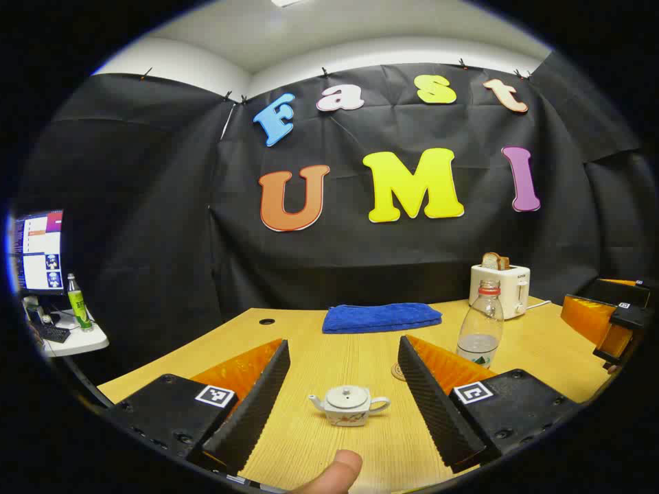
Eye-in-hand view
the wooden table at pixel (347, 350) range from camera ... 437 mm
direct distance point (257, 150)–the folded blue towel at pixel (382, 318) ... 924 mm
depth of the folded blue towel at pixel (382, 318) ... 543 mm
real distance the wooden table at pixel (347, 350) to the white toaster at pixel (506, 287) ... 433 mm
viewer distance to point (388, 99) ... 699 mm
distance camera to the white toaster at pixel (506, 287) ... 402 mm
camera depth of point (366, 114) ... 731 mm
